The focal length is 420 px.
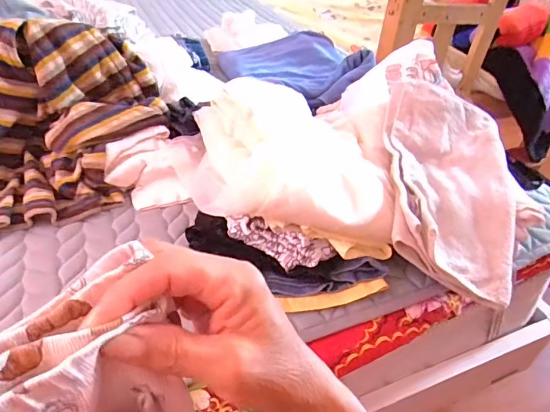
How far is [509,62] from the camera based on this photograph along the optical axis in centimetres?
120.9

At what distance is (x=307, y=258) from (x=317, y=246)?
23 mm

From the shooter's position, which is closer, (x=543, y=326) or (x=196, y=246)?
(x=196, y=246)

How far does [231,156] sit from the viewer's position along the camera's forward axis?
1.667 ft

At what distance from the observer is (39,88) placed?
0.562 metres

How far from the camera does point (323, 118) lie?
2.041 ft

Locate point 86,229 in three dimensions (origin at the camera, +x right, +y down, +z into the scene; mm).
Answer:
(-233, 29, 515)

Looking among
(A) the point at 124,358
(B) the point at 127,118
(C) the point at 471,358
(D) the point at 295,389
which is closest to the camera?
(A) the point at 124,358

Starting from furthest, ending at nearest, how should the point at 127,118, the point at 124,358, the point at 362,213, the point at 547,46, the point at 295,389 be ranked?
the point at 547,46 > the point at 127,118 > the point at 362,213 > the point at 295,389 > the point at 124,358

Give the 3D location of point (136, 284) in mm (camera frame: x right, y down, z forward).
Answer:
(-62, 35, 186)

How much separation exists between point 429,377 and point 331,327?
0.340 meters

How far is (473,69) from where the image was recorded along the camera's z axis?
120.0 centimetres

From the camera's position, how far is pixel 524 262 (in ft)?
1.790

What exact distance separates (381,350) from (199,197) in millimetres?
271

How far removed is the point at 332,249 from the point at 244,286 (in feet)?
0.885

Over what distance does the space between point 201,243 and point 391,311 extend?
9.01 inches

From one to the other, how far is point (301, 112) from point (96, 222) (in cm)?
32.5

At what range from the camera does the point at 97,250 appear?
485 millimetres

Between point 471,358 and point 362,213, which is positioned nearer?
point 362,213

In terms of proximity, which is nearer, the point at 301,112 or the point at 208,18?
the point at 301,112

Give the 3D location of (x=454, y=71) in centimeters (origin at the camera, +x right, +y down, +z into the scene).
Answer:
(49.2, -37.0, 115.1)

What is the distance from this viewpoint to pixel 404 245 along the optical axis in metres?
0.456

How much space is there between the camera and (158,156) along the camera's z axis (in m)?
0.571
